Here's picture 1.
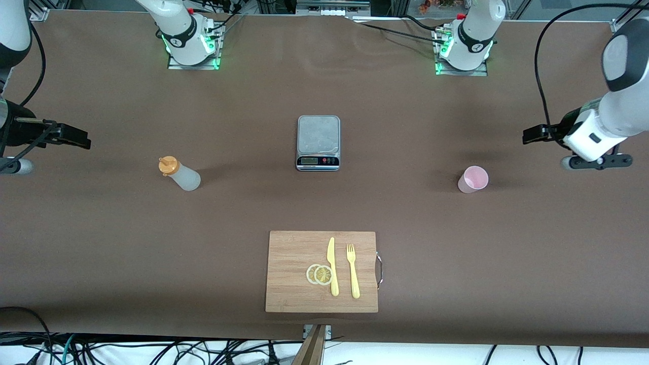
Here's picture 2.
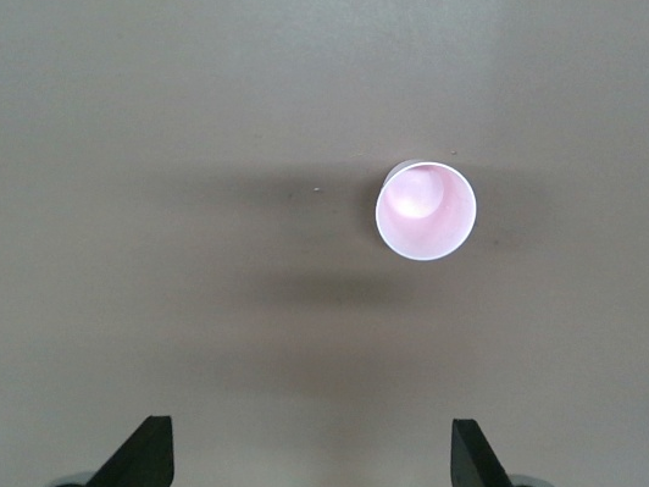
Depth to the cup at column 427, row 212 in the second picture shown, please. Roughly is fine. Roughly 44 centimeters from the viewpoint.
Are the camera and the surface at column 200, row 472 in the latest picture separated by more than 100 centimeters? nope
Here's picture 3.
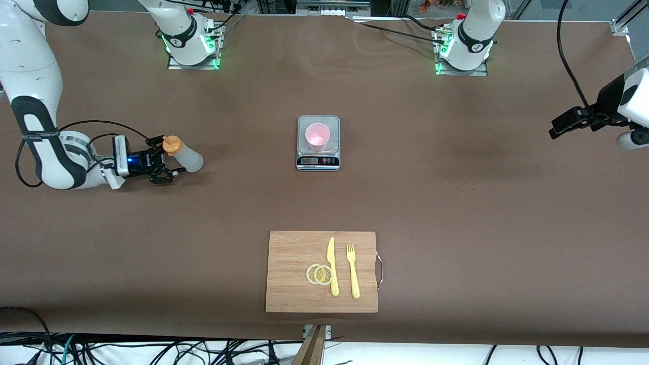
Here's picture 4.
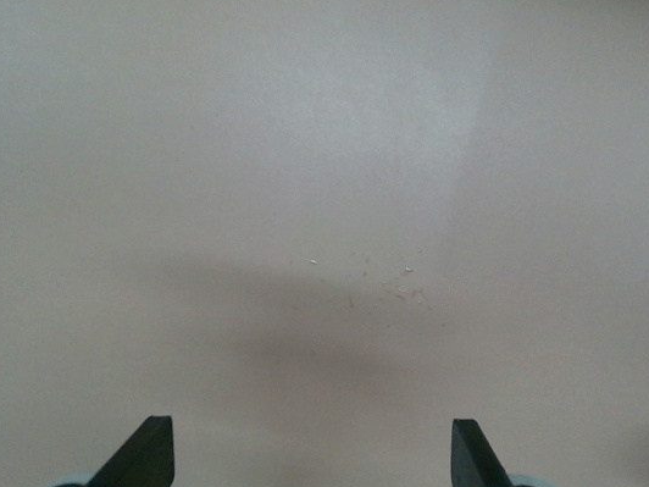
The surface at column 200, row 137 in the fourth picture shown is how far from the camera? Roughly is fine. Depth: 56 centimeters.
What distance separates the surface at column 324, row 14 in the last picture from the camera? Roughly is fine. The depth is 53 centimeters.
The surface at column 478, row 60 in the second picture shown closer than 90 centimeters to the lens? yep
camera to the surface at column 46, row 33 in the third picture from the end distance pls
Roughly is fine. I'd say 41 centimeters.
